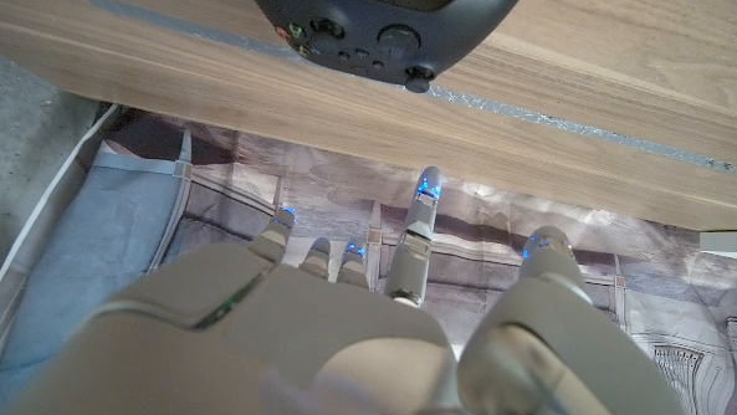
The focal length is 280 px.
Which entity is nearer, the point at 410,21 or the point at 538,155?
the point at 410,21

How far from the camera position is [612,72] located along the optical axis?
213 mm

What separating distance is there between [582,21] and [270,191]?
0.479m

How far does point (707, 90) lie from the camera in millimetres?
211

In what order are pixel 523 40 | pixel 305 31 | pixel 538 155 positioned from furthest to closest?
1. pixel 538 155
2. pixel 523 40
3. pixel 305 31

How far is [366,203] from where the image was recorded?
1.665 ft

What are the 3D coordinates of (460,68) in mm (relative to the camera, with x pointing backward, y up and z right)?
(-244, 113, 82)

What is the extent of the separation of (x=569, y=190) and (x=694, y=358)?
0.510 metres

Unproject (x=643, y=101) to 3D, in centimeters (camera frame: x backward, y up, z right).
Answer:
(-23.6, 8.7, 24.5)

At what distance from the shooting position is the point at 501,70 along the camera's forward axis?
235mm

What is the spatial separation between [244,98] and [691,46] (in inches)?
17.19

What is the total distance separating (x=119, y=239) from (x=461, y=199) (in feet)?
1.921

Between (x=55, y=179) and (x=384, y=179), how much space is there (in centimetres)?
50.4

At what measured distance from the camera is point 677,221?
568 millimetres

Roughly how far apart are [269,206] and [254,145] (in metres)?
0.110

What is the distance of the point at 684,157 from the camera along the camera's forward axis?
311mm

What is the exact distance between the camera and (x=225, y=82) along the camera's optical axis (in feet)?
1.161

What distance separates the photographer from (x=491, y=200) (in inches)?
22.15

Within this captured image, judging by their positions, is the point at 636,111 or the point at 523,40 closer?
the point at 523,40

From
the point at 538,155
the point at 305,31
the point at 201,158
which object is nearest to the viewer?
the point at 305,31

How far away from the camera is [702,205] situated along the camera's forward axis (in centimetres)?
45.3

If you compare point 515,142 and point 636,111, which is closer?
point 636,111

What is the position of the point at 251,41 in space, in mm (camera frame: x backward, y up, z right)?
(-265, 140, -106)
